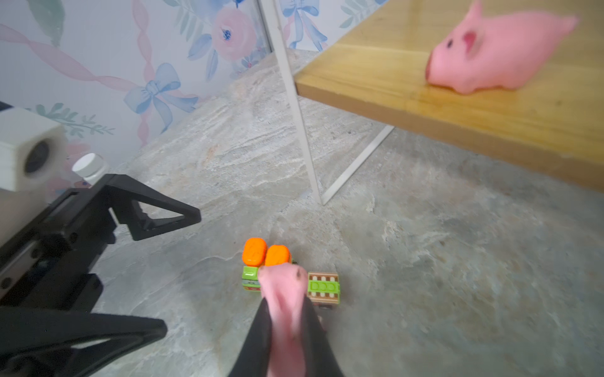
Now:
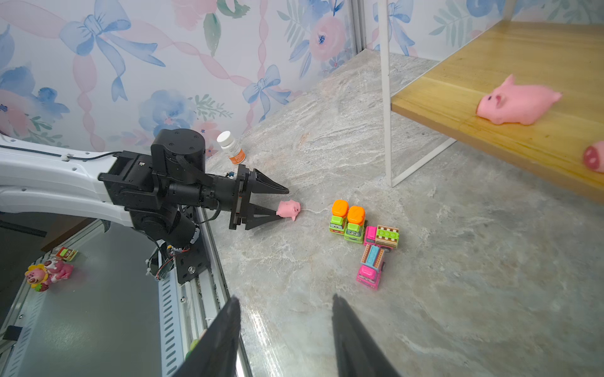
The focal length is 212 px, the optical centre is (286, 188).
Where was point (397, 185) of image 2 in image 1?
[329, 201]
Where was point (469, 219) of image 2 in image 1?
[421, 236]
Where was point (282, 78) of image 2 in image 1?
[183, 80]
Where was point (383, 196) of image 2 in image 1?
[313, 220]
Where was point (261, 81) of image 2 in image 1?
[152, 84]
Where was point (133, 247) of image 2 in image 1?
out of view
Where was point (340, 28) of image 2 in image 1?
[247, 23]
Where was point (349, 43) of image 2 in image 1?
[261, 41]
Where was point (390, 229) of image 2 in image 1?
[326, 277]
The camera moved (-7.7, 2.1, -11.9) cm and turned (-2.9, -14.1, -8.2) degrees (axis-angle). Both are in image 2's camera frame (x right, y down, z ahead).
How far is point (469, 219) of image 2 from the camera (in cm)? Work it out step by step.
Same point in image 1: (421, 236)
Lens distortion: small
Without the rotation = (421, 236) rotated by (2.9, 14.1, 8.2) degrees = (497, 261)
Disparity in y = 261 − 219 = 42 px
Pixels from centre = 261 − 188 = 73 px
Depth = (focal length × move down − pixels from centre × move ahead) ÷ disparity = (212 × 2.1 − 73 × (-11.9)) ÷ 42 = (445.2 − (-868.7)) ÷ 42 = 1313.9 ÷ 42 = 31.3 cm
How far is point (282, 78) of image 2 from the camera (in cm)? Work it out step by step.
Same point in image 1: (183, 80)
Lens distortion: small, but non-square pixels can throw off triangulation
Depth by eye ≈ 72.3 cm
